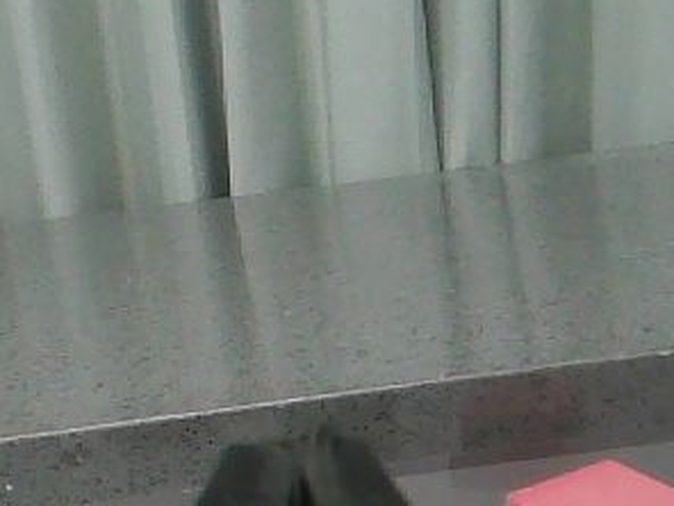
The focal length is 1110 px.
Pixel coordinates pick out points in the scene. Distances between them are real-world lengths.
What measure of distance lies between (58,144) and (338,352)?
0.64m

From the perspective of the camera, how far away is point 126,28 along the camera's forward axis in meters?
1.17

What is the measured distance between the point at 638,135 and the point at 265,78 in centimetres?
41.4

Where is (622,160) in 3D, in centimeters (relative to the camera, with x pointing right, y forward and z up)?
(28.6, 113.3, 9.2)

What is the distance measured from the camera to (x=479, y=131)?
1.20 metres

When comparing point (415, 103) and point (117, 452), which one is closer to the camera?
point (117, 452)

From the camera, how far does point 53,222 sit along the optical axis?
3.749 feet

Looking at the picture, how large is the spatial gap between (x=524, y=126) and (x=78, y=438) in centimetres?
77.2

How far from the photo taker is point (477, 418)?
55.4cm

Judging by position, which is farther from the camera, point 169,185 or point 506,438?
point 169,185

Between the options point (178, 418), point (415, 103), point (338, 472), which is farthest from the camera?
point (415, 103)

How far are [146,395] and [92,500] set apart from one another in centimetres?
5.9

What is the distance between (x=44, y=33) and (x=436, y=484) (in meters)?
0.75

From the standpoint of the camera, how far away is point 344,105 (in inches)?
46.43

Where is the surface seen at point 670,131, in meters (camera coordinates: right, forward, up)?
(0.360, 1.227, 0.132)

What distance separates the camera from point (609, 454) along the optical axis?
568mm

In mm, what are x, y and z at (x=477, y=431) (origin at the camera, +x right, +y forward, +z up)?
(69, 556, -89)

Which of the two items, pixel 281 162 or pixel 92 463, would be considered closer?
pixel 92 463

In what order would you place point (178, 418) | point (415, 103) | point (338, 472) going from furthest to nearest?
1. point (415, 103)
2. point (178, 418)
3. point (338, 472)

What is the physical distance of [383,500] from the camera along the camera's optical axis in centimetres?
10.4

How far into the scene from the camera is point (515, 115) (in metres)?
1.19

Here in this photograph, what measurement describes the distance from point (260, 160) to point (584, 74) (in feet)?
1.21

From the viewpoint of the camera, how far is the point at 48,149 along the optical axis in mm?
1158
